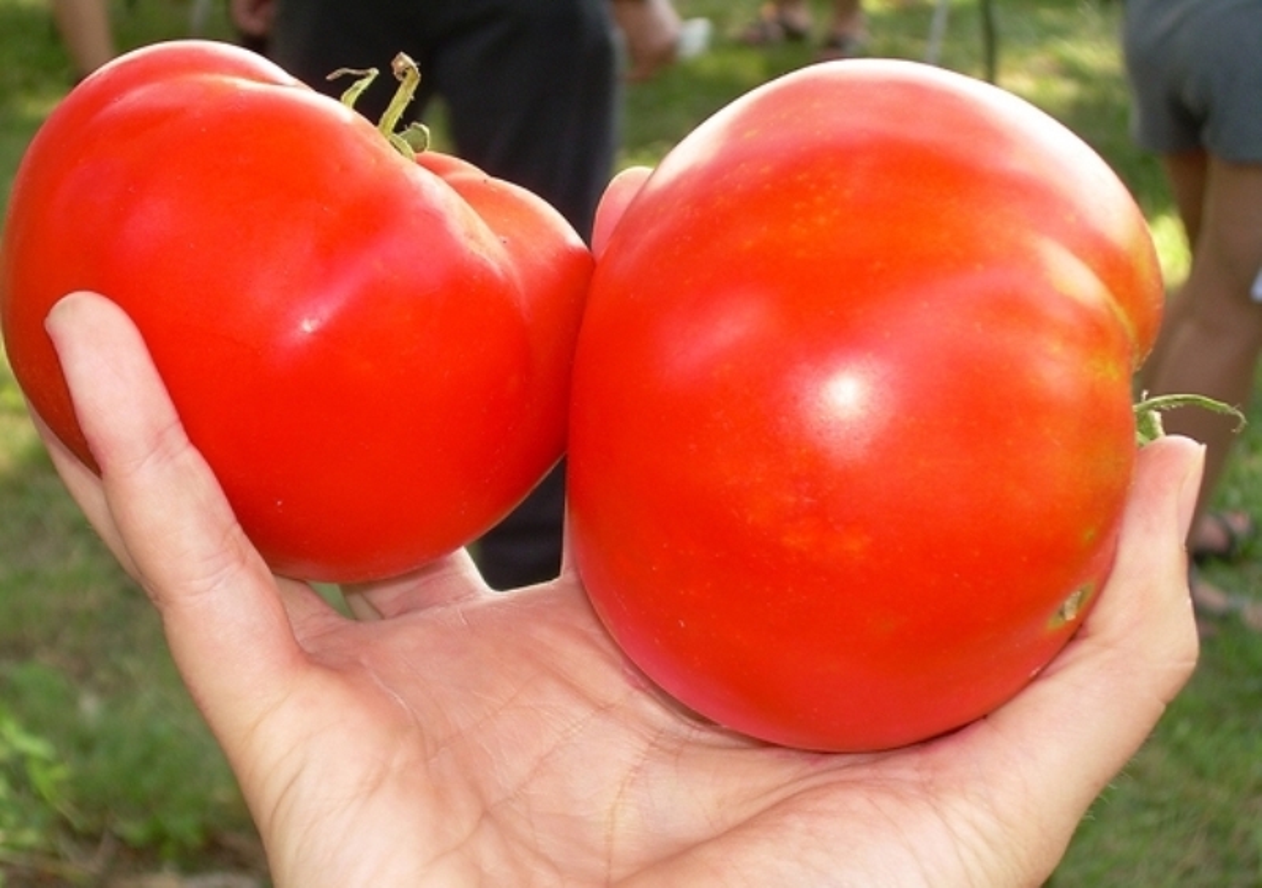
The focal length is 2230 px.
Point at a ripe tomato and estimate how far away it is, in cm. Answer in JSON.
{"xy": [857, 406], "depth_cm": 33.3}
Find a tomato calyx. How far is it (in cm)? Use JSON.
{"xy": [1172, 402], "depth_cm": 38.2}
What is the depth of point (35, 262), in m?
0.365
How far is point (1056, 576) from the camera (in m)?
0.343
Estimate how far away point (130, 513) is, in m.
0.356
